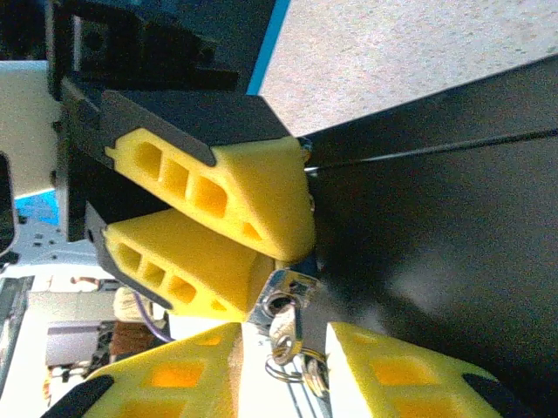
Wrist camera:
The distance between the camera and pixel column 34, row 294 comes out to 447 centimetres.
The distance between the camera and pixel column 385, row 103 comes out to 35 centimetres.
When pixel column 216, row 208 and pixel column 46, row 399 are compared by camera distance, the farther is pixel column 46, row 399.
The distance of pixel column 34, row 294 from pixel column 109, row 394 is about 557 centimetres.
Looking through the camera, pixel column 109, row 394 is about 6 centimetres away.
In terms of distance to the camera, between pixel column 334, row 392 and pixel column 119, row 219 the larger belongs to pixel column 119, row 219.
The direct distance between pixel column 119, row 219 and pixel column 385, row 103 works out to 31 centimetres.
